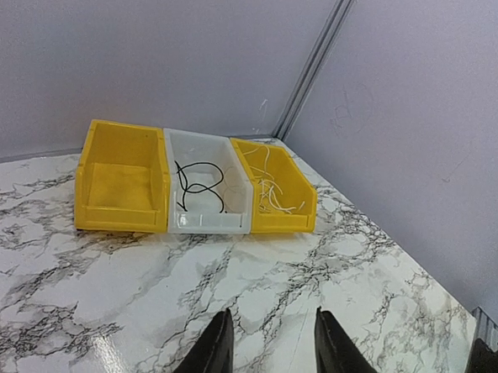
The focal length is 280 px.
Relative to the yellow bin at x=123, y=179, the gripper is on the right.
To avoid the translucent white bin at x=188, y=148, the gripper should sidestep right.
